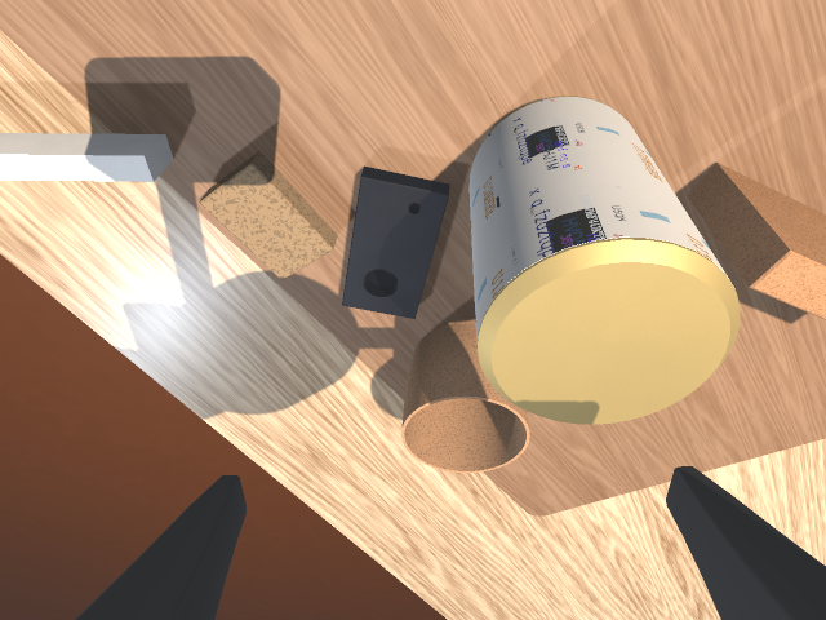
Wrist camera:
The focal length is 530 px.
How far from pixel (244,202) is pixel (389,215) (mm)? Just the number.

65

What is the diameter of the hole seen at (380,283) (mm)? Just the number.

18

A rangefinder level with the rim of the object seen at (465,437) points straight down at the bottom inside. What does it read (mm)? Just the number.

50

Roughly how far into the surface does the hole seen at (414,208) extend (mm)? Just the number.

5

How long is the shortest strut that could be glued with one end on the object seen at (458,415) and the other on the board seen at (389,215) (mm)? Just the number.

18

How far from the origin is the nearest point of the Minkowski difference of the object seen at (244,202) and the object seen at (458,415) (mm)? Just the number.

77

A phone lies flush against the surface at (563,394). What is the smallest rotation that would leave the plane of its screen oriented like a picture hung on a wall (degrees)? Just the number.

90

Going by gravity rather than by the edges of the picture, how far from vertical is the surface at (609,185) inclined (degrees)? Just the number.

0

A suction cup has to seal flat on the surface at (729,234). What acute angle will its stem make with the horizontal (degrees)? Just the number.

0

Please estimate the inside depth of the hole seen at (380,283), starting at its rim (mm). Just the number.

9

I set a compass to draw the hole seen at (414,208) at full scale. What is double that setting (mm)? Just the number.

6

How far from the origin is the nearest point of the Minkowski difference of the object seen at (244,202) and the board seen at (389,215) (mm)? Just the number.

8

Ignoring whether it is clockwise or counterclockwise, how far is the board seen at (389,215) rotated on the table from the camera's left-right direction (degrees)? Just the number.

79

